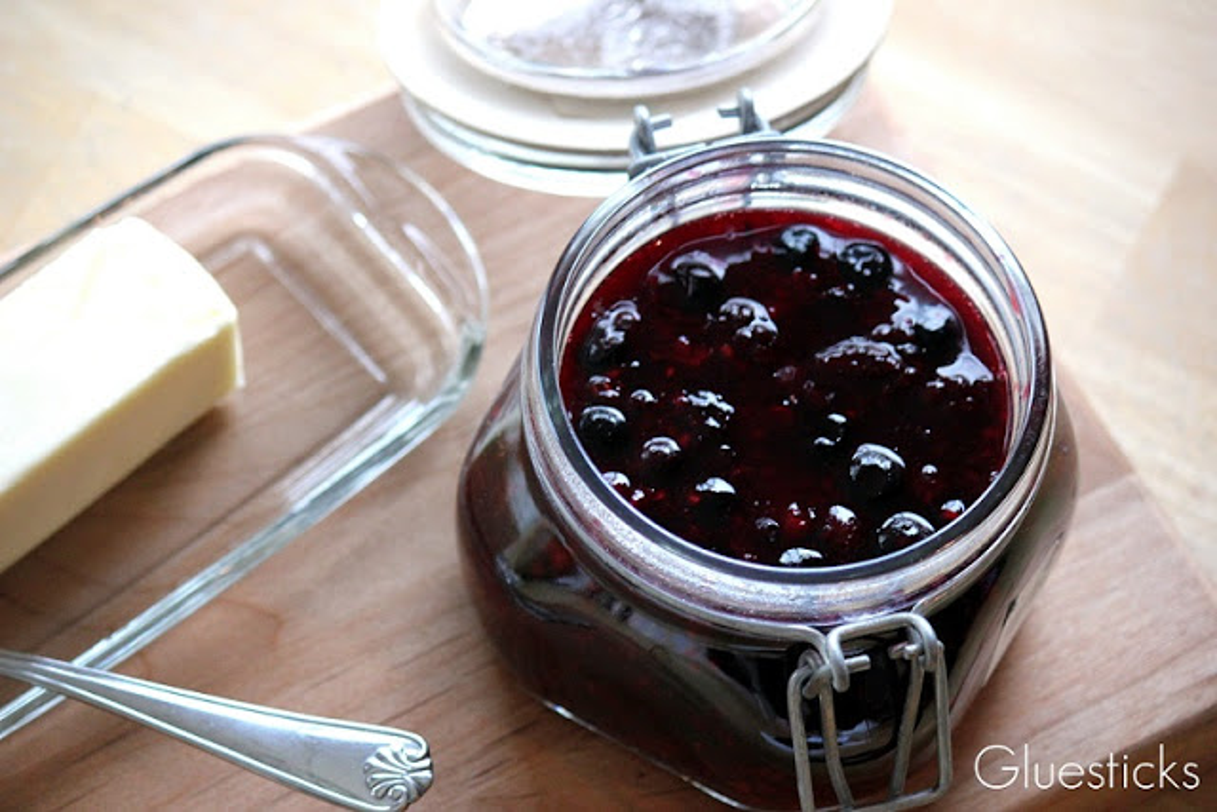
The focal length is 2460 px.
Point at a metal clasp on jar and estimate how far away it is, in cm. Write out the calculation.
Pixel: (655, 124)
Opposite edges: (630, 147), (757, 113)
Span in pixels = √((757 - 630)² + (147 - 113)²) = 131 px
Physical span ≈ 2.8 cm
Depth = focal length · physical span / span in pixels = 2460 · 2.8 / 131 = 52.6 cm
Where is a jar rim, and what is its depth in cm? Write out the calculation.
Pixel: (767, 577)
Opposite edges: (527, 402), (1048, 444)
Span in pixels = √((1048 - 527)² + (444 - 402)²) = 523 px
Physical span ≈ 9.5 cm
Depth = focal length · physical span / span in pixels = 2460 · 9.5 / 523 = 44.7 cm
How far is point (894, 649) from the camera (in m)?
0.446
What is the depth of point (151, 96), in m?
0.668
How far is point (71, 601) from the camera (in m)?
0.535
